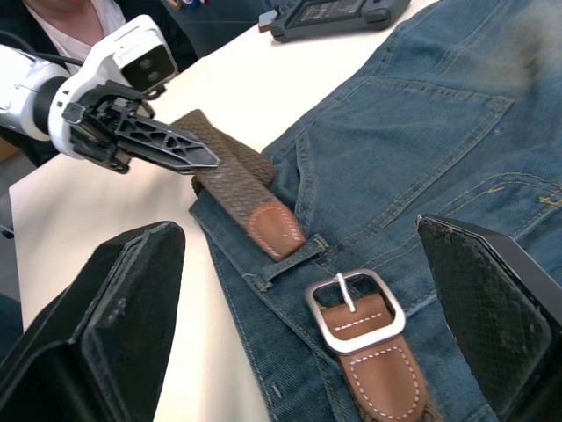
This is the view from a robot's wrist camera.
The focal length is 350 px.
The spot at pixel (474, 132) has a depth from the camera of 25.9 centimetres.
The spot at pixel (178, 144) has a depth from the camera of 24.0 centimetres.
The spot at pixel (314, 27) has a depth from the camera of 49.8 centimetres.
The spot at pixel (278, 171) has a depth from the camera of 30.3 centimetres.
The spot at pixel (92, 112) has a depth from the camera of 23.3 centimetres.
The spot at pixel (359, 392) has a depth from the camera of 14.8 centimetres.
